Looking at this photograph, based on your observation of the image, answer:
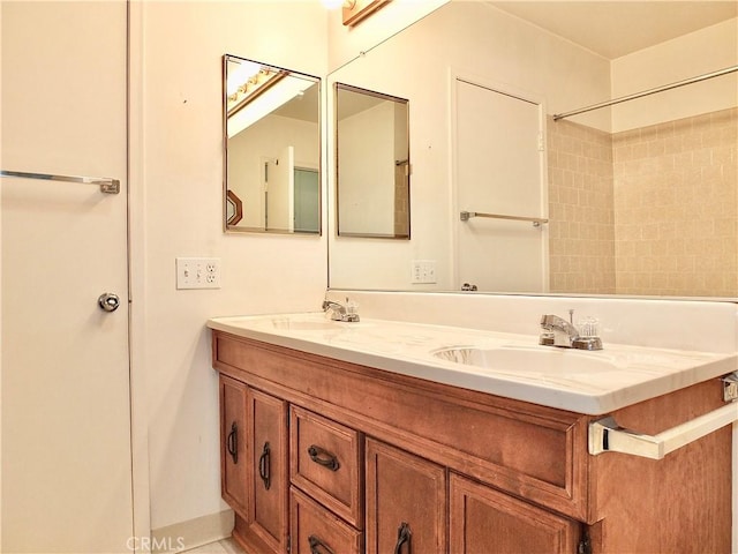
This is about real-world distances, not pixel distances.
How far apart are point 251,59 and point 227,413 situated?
1397 mm

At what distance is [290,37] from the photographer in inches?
80.8

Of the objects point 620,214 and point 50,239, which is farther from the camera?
point 50,239

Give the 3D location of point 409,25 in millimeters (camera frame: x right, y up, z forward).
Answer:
(158, 967, 1860)

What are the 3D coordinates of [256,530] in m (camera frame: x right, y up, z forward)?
(-0.36, -0.82, 1.56)

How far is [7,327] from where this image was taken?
4.86ft

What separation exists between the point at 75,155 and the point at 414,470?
4.79ft

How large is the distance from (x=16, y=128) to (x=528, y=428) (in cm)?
169

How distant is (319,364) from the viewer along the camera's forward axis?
1224 mm

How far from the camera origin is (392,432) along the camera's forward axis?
989mm

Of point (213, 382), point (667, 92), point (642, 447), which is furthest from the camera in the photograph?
point (213, 382)

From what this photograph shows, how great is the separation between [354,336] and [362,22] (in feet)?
4.60

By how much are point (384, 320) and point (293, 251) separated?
1.70ft

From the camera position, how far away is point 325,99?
2189mm

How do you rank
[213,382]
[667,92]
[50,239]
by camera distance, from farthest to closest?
[213,382]
[50,239]
[667,92]

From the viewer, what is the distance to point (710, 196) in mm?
1090

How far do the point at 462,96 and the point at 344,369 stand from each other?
3.57 feet

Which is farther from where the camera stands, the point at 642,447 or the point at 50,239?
the point at 50,239

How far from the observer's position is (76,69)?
1597mm

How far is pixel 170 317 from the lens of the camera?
5.75 ft

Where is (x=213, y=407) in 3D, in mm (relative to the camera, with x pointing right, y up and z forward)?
(-597, -504, 1858)

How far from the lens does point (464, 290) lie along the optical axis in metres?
1.62

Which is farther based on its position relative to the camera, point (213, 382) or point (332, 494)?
point (213, 382)
